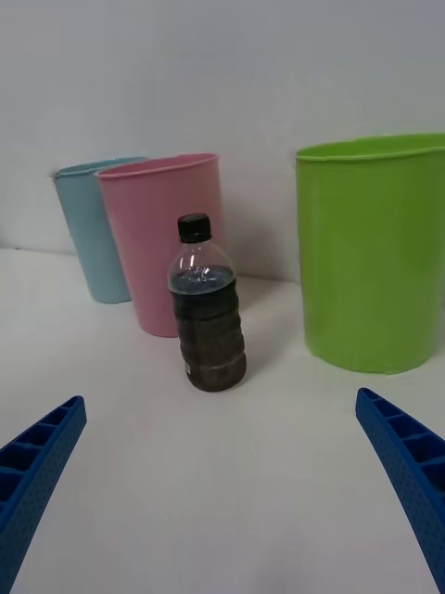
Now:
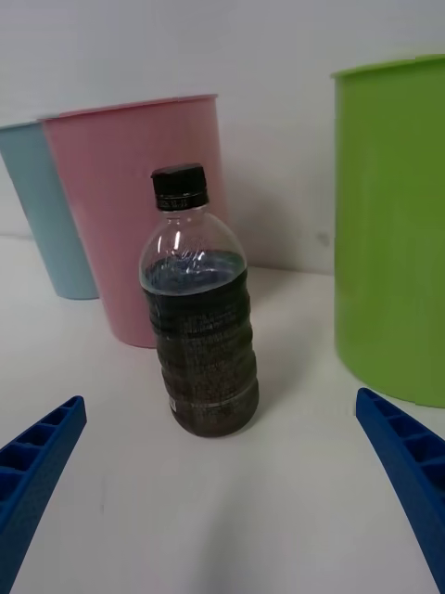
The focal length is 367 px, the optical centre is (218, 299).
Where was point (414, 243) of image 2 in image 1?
[339, 262]
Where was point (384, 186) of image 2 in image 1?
[319, 227]
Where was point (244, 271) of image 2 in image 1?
[234, 280]
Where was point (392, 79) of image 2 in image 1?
[318, 168]
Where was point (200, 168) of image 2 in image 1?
[207, 217]
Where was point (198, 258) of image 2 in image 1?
[205, 272]
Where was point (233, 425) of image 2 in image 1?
[227, 382]
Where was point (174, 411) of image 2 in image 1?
[188, 373]
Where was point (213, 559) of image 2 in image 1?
[213, 452]
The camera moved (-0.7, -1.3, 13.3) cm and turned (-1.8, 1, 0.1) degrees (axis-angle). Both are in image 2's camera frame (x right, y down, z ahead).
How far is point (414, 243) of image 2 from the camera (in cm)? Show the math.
Same point in image 1: (339, 262)
Lens distortion: small
Without the rotation = (339, 262) rotated by (1.8, -1, -0.1) degrees = (332, 250)
Shift in x = 332 - 414 = -82 px
Pixels from centre = 332 - 218 = 114 px
Depth = (focal length * move right - pixels from centre * move ahead) / shift = (367 * (-0.7) - 114 * 13.3) / (-82) = (-256.9 - 1516.2) / (-82) = -1773.1 / (-82) = 21.6 cm
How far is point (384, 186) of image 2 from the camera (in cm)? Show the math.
Same point in image 1: (319, 227)
Lens distortion: small
Without the rotation = (319, 227) rotated by (1.8, -1, -0.1) degrees = (313, 215)
Shift in x = 313 - 384 = -71 px
Pixels from centre = 313 - 218 = 95 px
Depth = (focal length * move right - pixels from centre * move ahead) / shift = (367 * (-0.7) - 95 * 13.3) / (-71) = (-256.9 - 1263.5) / (-71) = -1520.4 / (-71) = 21.4 cm
